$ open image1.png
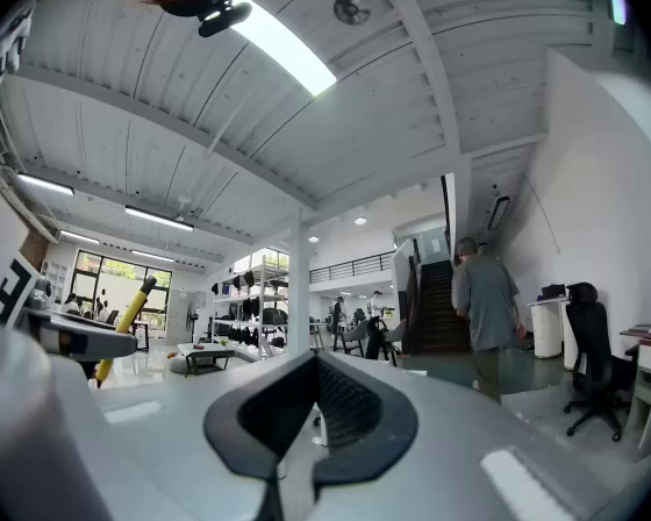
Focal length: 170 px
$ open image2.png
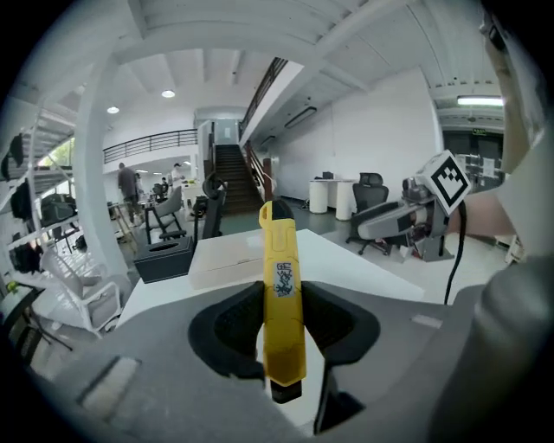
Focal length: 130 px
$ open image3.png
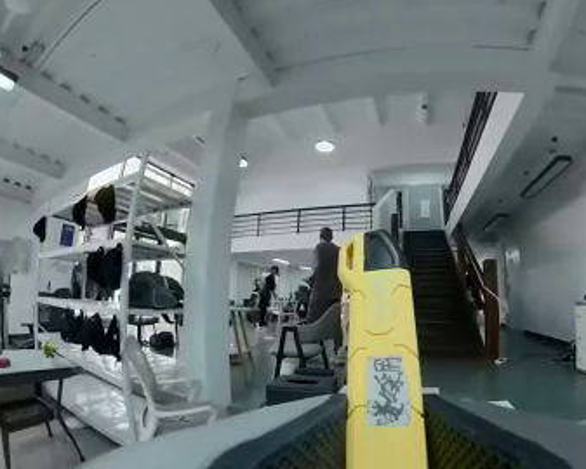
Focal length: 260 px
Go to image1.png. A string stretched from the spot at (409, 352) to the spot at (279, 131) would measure 4.22 m.
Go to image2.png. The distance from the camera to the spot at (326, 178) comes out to 2.48 m.
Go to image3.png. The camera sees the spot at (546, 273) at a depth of 2.76 m.
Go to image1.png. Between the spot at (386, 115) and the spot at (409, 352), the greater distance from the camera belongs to the spot at (409, 352).
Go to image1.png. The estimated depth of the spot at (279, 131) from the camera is 1.51 m.
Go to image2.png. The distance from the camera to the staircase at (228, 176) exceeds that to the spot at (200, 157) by 1.80 m.
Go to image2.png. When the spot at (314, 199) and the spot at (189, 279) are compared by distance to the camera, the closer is the spot at (189, 279).
